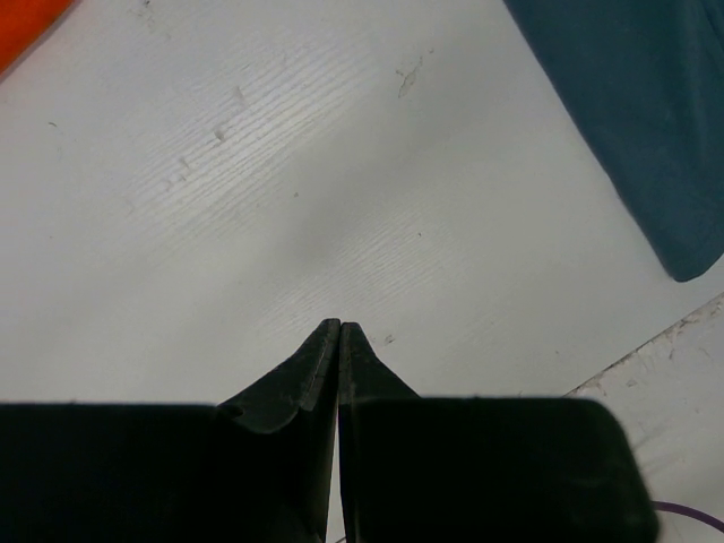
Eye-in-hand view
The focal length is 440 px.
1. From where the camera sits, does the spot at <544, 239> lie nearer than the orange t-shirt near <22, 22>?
no
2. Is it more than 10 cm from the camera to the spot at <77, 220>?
yes
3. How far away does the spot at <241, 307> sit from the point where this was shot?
Depth: 32.2 cm.
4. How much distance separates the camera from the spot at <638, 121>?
Looks like 31.2 cm.
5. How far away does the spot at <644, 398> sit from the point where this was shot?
I'd say 38.7 cm.
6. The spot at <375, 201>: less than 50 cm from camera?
yes
